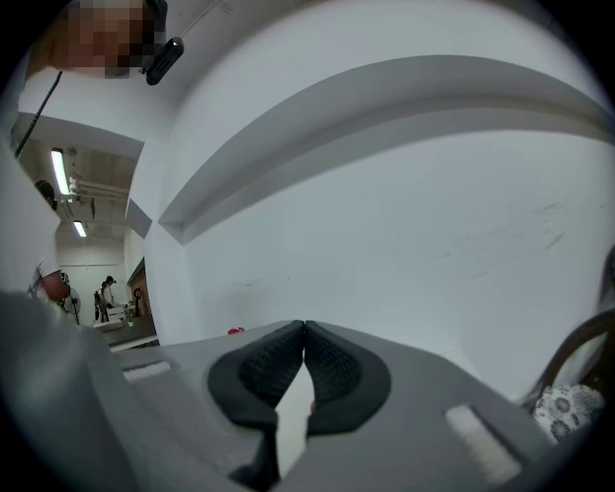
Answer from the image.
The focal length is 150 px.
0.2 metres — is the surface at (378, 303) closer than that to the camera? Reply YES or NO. NO
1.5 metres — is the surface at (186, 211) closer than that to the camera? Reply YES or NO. YES
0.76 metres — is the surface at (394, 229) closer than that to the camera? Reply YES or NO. YES
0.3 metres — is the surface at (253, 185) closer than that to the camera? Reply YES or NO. NO
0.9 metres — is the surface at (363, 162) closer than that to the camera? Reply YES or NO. YES
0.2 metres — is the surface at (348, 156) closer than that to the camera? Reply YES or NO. NO
